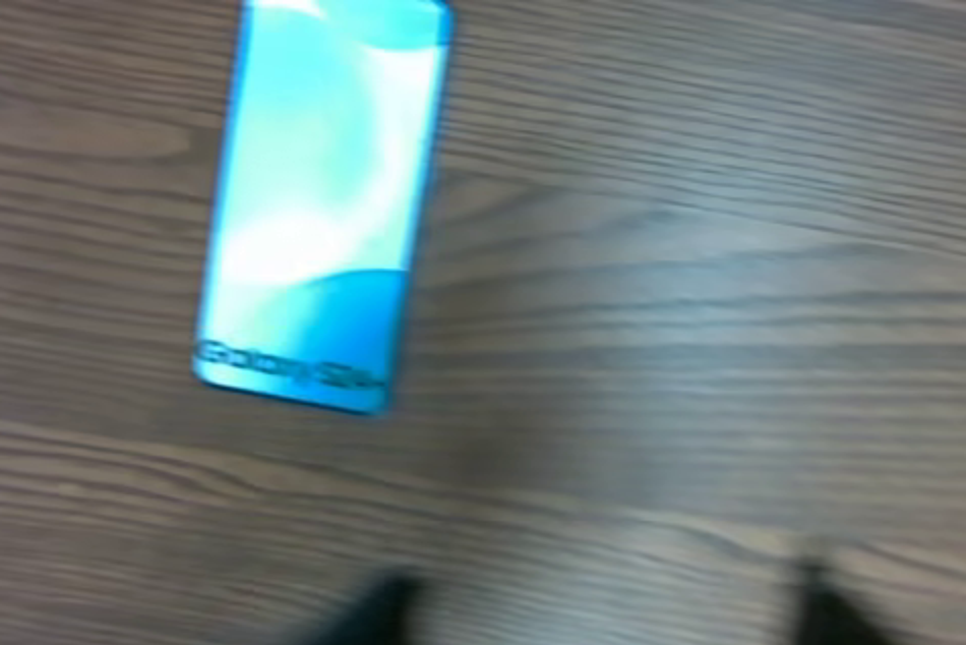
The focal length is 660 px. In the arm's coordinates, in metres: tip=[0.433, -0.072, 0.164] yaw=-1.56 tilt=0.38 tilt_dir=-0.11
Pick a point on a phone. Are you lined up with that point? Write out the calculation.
Phone: pixel (342, 60)
Spot straight below the gripper: (556, 418)
Gap right in the picture ≈ -0.080 m
Gap up in the picture ≈ 0.133 m
Picture right, in the arm's axes = (cos(yaw), sin(yaw)) = (cos(-1.56), sin(-1.56)) = (0.011, -1.000)
Picture up, in the arm's axes = (-sin(yaw), cos(yaw)) = (1.000, 0.011)
Move = gap right * picture right + gap up * picture up = -0.080 * (0.011, -1.000) + 0.133 * (1.000, 0.011) = (0.132, 0.081) m
Target = tip + move = (0.433, -0.072) + (0.132, 0.081) = (0.565, 0.009) m
Distance to move = sqrt(0.132^2 + 0.081^2) = 0.155 m
Lined up (within 0.02 m)? 0.155 >= 0.02, so no
